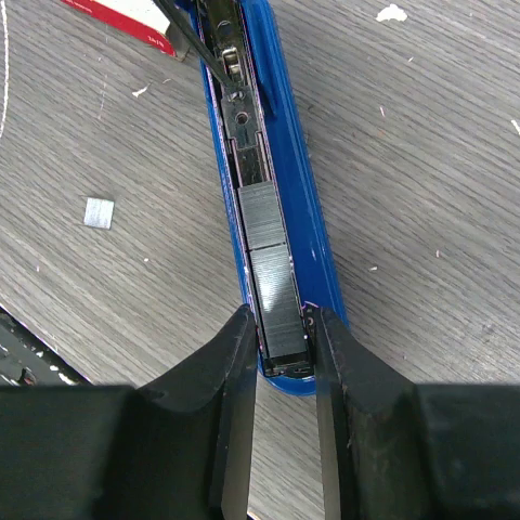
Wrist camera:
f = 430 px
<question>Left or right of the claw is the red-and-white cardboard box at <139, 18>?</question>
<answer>Looks like left.</answer>
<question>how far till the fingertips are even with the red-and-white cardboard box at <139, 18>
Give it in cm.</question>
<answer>About 9.6 cm along the axis.</answer>
